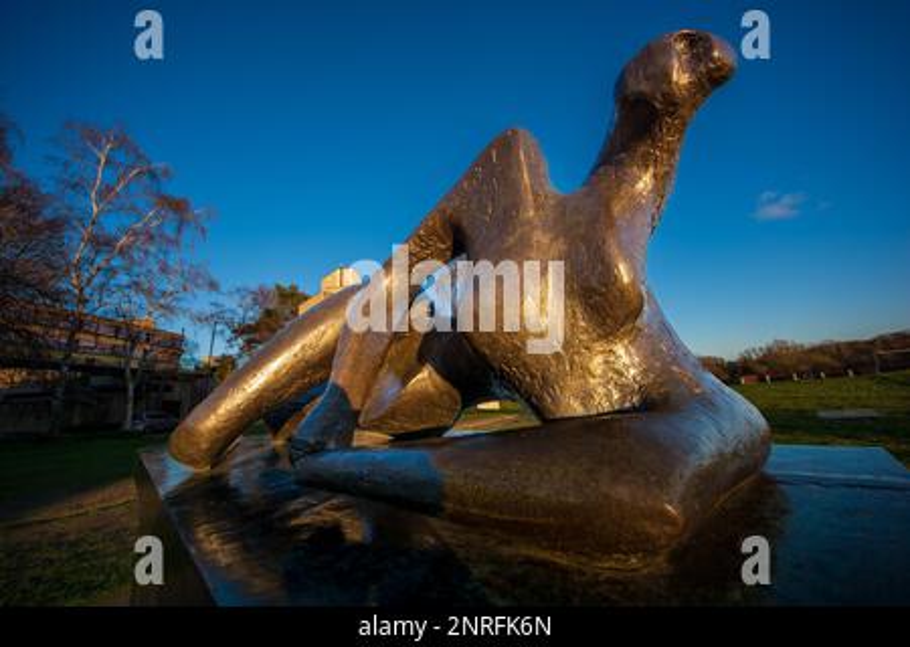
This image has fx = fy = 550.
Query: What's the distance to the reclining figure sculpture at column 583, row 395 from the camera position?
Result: 177.0 cm
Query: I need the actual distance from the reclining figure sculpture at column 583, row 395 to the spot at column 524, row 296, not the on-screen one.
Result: 37.4 cm
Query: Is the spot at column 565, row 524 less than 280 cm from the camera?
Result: yep
